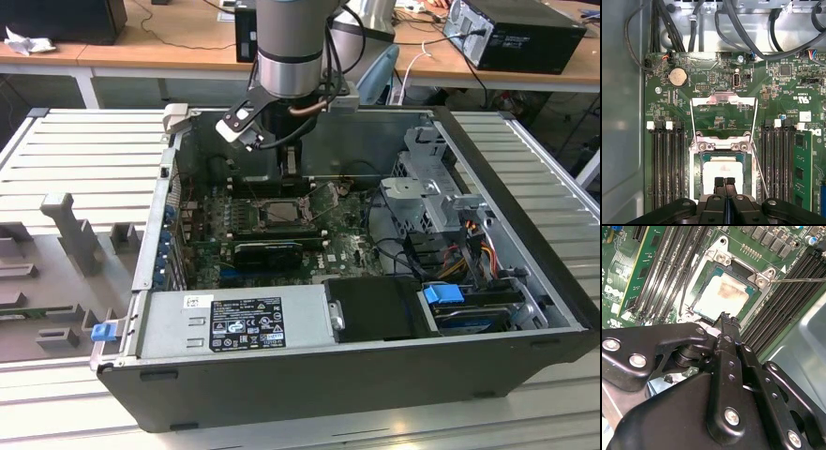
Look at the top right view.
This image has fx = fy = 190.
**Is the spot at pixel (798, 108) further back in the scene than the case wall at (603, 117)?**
yes

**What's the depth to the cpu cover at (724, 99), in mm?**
210 mm

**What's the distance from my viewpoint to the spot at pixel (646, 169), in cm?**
21.0 cm

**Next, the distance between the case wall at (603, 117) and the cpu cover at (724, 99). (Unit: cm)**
12.0 cm

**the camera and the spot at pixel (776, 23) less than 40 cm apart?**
yes

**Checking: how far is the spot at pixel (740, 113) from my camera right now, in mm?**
212 mm

